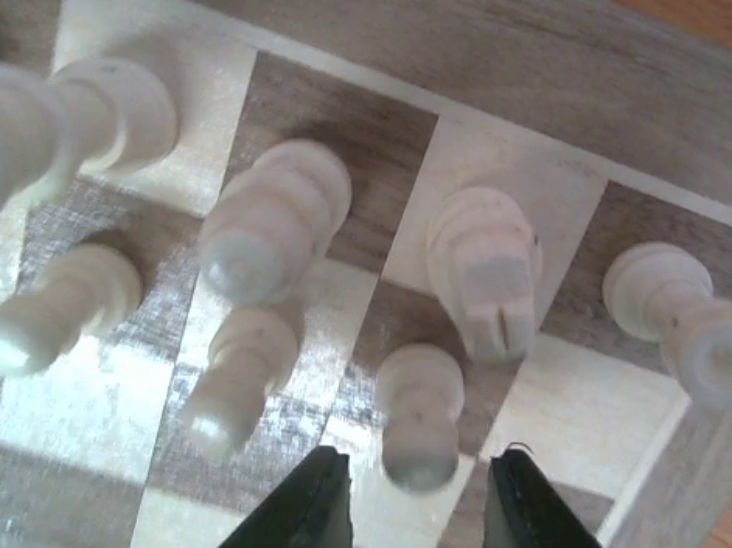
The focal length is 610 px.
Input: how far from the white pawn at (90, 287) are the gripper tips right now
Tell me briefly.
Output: The white pawn at (90, 287) sits 2.4 inches from the gripper's fingertips.
